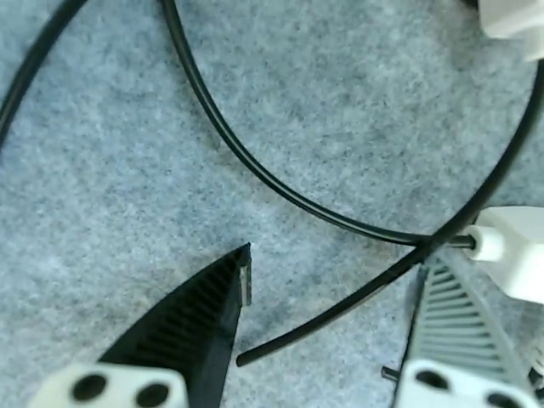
Operator: depth check: the surface at (x=280, y=134) vs the surface at (x=274, y=337), which is farther
Robot: I think the surface at (x=274, y=337).
Operator: How far does the white connector seen at (x=514, y=256) sit from the surface at (x=152, y=39)?
Robot: Close to 11.6cm.
Operator: What margin of depth does the surface at (x=331, y=233) have over the surface at (x=152, y=39)?
Robot: The surface at (x=331, y=233) is farther by 2.2cm.
